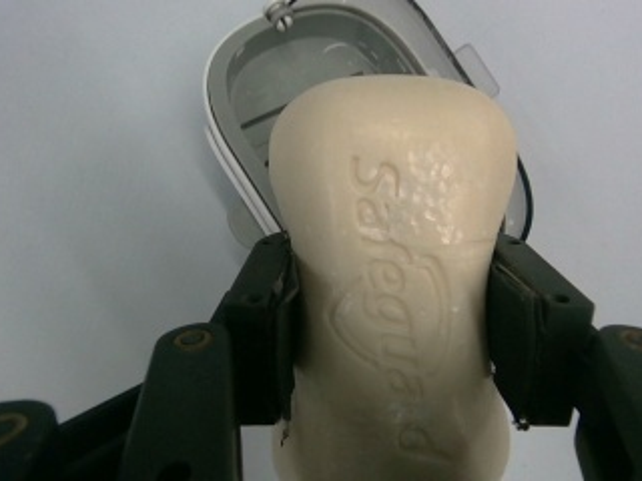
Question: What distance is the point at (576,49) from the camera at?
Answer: 215 millimetres

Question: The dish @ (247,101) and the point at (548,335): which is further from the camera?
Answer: the dish @ (247,101)

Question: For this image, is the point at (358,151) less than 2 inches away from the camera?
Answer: nope

